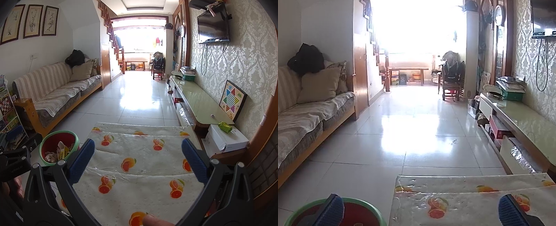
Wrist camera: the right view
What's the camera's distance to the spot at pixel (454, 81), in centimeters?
335.5 centimeters
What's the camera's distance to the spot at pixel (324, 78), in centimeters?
195.3 centimeters
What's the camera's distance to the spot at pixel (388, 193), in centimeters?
110.7 centimeters
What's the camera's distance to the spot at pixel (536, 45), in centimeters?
147.9 centimeters
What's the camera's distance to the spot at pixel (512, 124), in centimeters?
121.8 centimeters
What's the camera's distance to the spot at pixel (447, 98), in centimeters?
353.9 centimeters
